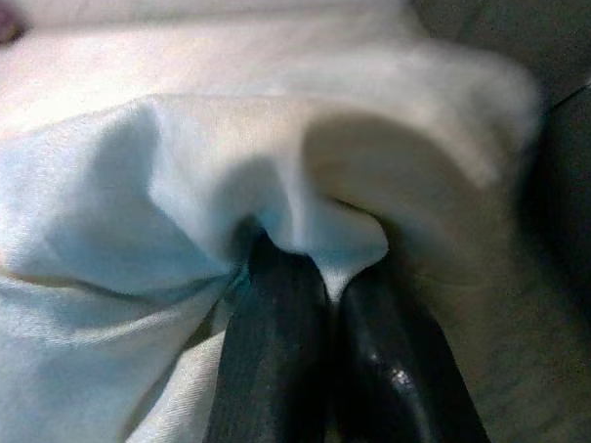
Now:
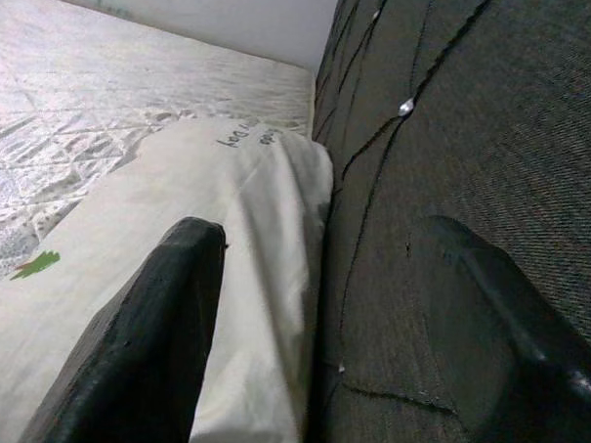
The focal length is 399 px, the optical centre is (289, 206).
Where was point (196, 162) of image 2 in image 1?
[350, 98]
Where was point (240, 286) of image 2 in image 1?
out of view
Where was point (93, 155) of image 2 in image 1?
hidden
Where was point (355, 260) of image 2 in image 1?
out of view
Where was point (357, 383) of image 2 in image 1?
out of view
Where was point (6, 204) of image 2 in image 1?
hidden
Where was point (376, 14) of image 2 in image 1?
out of view
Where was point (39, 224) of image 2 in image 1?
hidden
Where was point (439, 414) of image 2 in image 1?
out of view
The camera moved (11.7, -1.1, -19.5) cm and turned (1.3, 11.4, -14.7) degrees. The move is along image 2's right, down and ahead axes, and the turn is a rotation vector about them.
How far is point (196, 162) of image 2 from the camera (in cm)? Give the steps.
Match in image 1: (350, 98)
Lens distortion: small
Without the rotation = (350, 98) rotated by (-1.3, -11.4, 14.7) degrees = (295, 118)
Parallax in x = 295 - 196 = 99 px
Pixels from centre = 295 - 289 = 6 px
Depth = (focal length * move right - pixels from centre * move ahead) / parallax = (399 * 11.7 - 6 * (-19.5)) / 99 = (4668.3 - (-117)) / 99 = 4785.3 / 99 = 48.3 cm
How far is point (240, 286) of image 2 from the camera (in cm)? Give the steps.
Match in image 1: out of view, so can't triangulate
Depth by eye ≈ 34.7 cm
